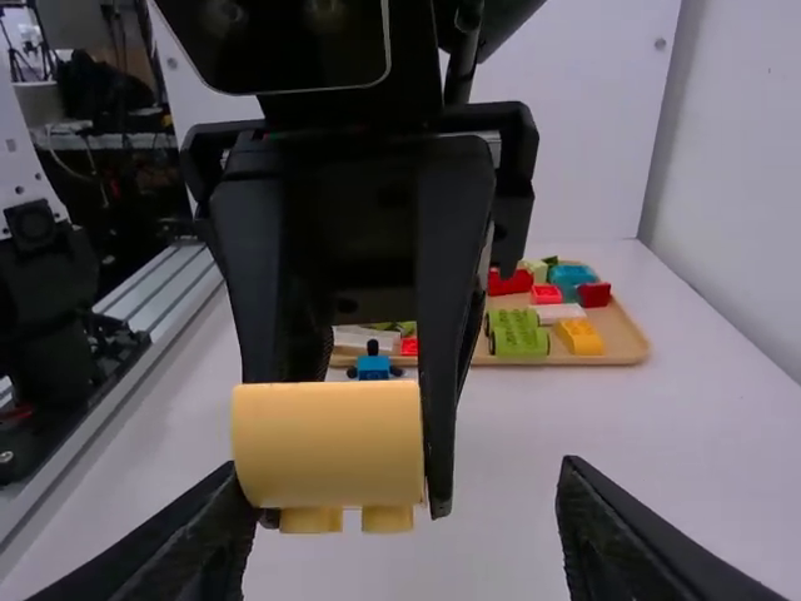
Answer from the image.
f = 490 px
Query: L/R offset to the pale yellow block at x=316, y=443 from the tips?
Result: 1.4 centimetres to the left.
